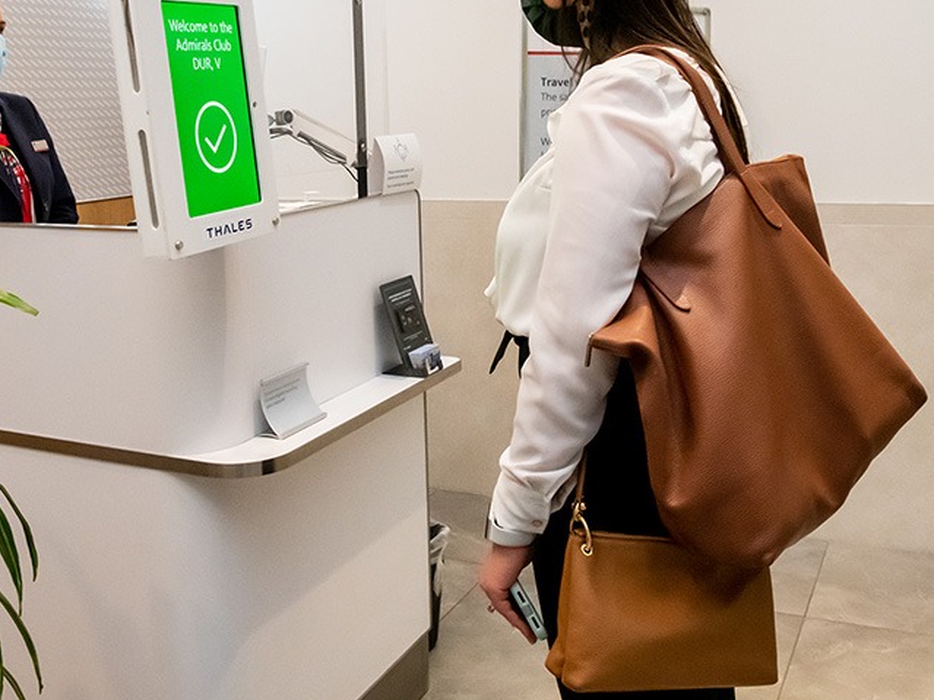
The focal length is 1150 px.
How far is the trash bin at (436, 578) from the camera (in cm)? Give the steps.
Edges: (436, 521), (436, 646)
True size ~ 32.1 cm
Size in the image = 646 - 521 = 125 px
Depth = focal length * true size / size in the image = 1150 * 32.1 / 125 = 295.3 cm
